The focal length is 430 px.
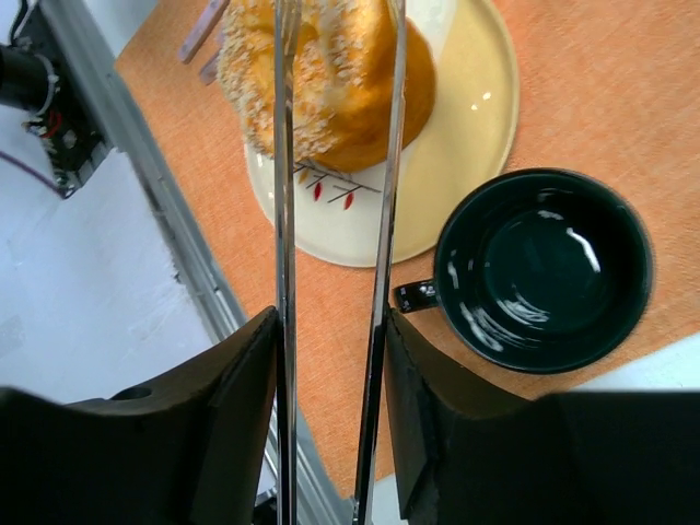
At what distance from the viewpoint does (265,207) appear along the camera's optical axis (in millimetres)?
341

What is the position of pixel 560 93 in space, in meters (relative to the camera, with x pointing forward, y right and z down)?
(0.245, 0.121, -0.101)

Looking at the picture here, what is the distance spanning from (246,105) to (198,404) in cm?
22.0

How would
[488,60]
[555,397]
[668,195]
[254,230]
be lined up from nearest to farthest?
[555,397]
[668,195]
[488,60]
[254,230]

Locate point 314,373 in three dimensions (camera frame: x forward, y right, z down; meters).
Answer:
(0.329, -0.028, 0.080)

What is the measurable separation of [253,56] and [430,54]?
11.2 cm

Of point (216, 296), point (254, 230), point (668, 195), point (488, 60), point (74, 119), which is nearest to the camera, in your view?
point (668, 195)

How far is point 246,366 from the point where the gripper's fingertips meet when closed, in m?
0.058

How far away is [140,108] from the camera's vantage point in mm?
405

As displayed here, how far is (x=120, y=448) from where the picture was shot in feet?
0.159

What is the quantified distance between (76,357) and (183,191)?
0.269 metres

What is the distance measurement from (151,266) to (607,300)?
393 mm

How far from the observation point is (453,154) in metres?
0.273

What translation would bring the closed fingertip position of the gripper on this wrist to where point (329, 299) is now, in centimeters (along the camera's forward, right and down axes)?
(17.7, -0.9, 0.6)

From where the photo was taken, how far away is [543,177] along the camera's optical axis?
0.596 ft

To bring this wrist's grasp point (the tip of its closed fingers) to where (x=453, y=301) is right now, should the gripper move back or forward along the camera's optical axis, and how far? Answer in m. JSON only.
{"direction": "forward", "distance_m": 0.058}

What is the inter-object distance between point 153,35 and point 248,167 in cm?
17.9

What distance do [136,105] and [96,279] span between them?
0.634 ft

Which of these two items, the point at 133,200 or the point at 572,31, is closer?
the point at 572,31

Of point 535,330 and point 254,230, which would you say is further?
point 254,230

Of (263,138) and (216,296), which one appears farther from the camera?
(216,296)

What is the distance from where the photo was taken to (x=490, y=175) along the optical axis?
26.2cm

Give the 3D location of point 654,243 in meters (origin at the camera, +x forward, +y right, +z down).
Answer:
(0.225, 0.162, -0.014)

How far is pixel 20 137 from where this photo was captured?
540mm

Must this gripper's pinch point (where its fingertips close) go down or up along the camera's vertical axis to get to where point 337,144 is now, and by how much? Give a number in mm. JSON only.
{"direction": "up", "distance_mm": 85}

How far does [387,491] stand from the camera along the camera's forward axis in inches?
12.35

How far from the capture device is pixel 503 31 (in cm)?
25.0
